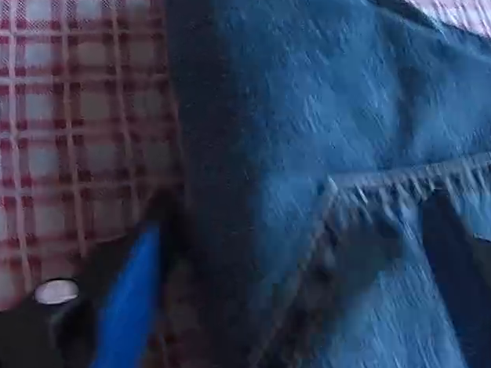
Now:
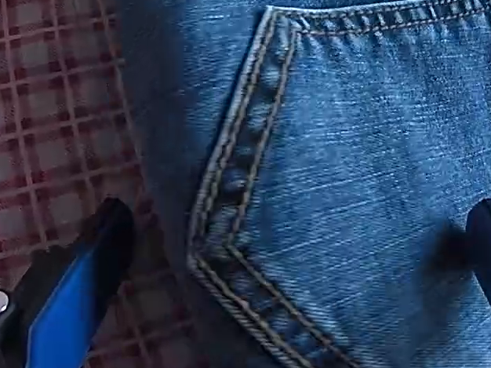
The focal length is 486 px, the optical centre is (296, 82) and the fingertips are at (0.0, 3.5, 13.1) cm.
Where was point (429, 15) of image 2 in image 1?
[476, 180]
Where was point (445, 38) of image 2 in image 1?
[486, 202]
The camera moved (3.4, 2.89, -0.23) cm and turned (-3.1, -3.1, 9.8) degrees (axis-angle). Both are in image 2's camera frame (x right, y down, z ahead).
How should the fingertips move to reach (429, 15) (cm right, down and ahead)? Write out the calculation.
Same point in image 1: (476, 180)
Lens distortion: too large to triangulate
Estimated depth ≈ 13.8 cm
Right of the camera ≈ 3.9 cm
Down from the camera ≈ -2.0 cm
Offset = (right, down, depth) − fingertips = (3.9, -2.0, 13.8) − (0.0, 3.5, 13.1) = (3.9, -5.5, 0.7) cm
Between the fingers? no
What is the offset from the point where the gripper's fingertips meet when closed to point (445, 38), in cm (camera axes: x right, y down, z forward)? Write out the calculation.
Same point in image 1: (486, 202)
Lens distortion: too large to triangulate
Estimated depth ≈ 13.9 cm
Right of the camera ≈ 4.5 cm
Down from the camera ≈ -1.3 cm
Offset = (right, down, depth) − fingertips = (4.5, -1.3, 13.9) − (0.0, 3.5, 13.1) = (4.5, -4.8, 0.8) cm
Between the fingers? no
